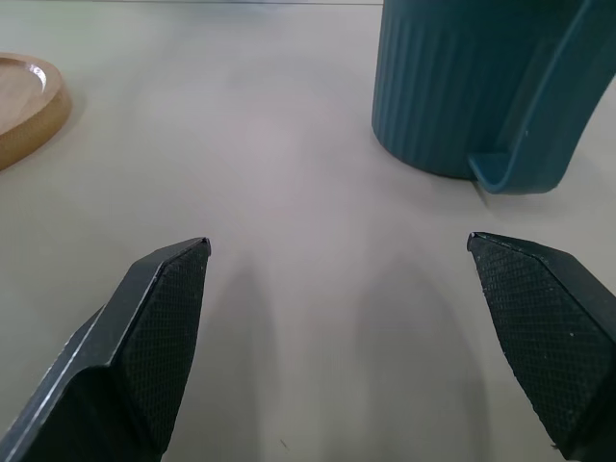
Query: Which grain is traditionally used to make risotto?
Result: Rice, such as arborio
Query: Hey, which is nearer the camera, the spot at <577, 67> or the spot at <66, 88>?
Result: The spot at <577, 67>
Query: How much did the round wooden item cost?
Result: Can't tell from the photo.
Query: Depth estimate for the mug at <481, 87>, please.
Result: 13.6 cm
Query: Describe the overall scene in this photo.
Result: A pale, slightly reflective tabletop is seen between two dark, textured gripper fingers. A ribbed dark teal object with a handle-like strip stands at the upper right, and part of a round wooden item shows at the left edge.
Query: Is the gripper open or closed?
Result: The gripper is open.
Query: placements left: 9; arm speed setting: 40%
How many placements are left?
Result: 9 placements
